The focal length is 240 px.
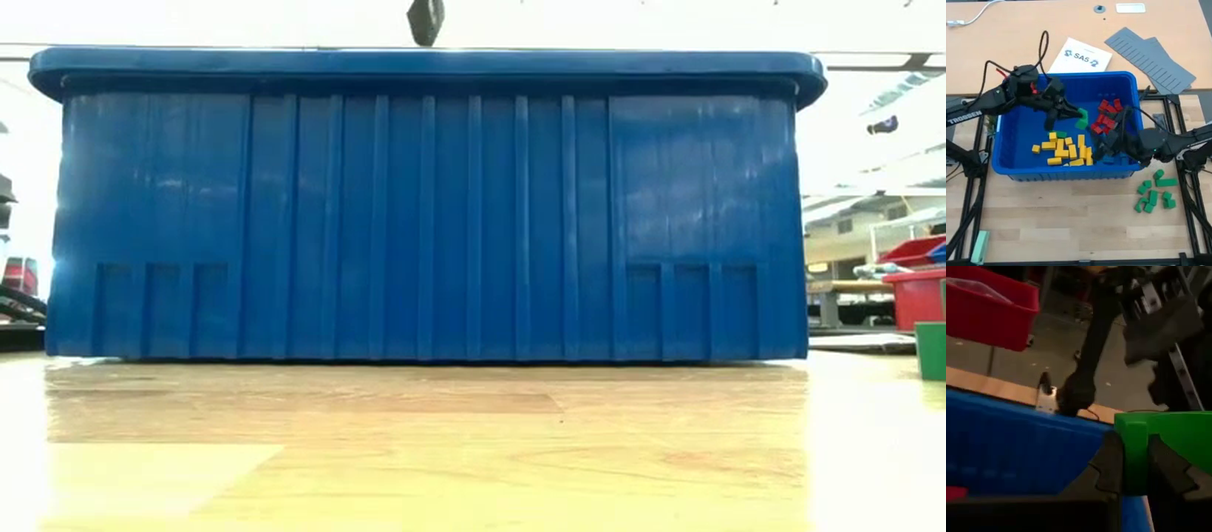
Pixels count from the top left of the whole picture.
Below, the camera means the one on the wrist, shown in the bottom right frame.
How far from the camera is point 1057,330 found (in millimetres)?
3387

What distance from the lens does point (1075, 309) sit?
3418mm

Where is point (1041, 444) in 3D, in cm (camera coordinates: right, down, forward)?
(-6.1, 7.5, 40.4)

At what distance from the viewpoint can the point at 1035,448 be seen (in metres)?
0.41

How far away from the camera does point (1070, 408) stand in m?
0.62

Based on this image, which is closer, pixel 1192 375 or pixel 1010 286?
pixel 1192 375

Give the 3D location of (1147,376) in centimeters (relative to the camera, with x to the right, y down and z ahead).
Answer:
(98.5, -32.1, 330.9)

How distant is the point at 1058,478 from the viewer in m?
0.45

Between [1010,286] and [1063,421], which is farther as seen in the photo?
[1010,286]

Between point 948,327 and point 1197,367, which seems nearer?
point 1197,367

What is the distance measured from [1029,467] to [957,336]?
0.82 metres

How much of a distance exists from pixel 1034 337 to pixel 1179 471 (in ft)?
9.92

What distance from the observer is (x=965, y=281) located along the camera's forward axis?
46.60 inches

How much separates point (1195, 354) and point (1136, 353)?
0.180 feet

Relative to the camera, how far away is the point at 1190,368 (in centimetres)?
19.8

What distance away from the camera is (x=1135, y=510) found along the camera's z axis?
297 millimetres

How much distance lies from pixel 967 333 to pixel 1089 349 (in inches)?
27.01

